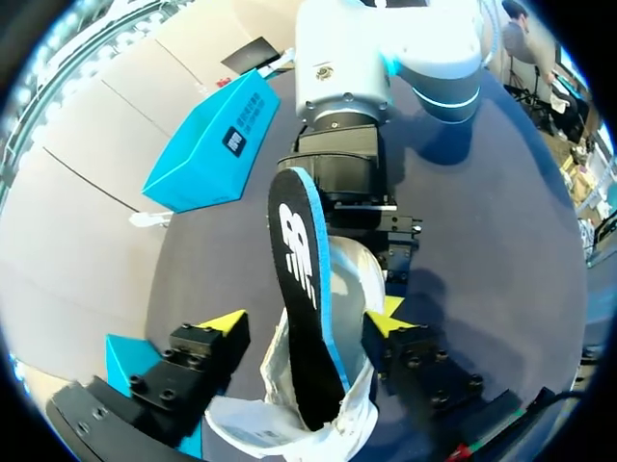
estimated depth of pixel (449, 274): 188 mm
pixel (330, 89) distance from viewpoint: 131 mm
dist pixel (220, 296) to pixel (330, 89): 341 mm
